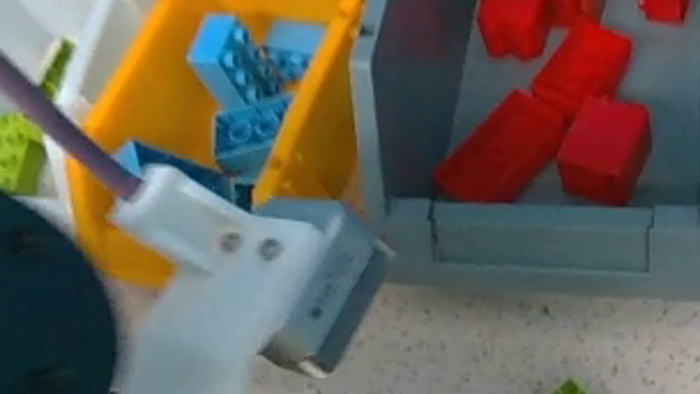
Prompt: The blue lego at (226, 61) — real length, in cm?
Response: roughly 5.2 cm

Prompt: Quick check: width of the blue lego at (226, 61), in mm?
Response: roughly 33 mm

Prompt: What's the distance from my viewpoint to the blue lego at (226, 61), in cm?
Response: roughly 47.3 cm

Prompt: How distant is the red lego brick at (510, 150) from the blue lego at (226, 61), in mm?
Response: roughly 156 mm

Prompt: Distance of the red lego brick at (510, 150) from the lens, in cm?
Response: roughly 44.1 cm

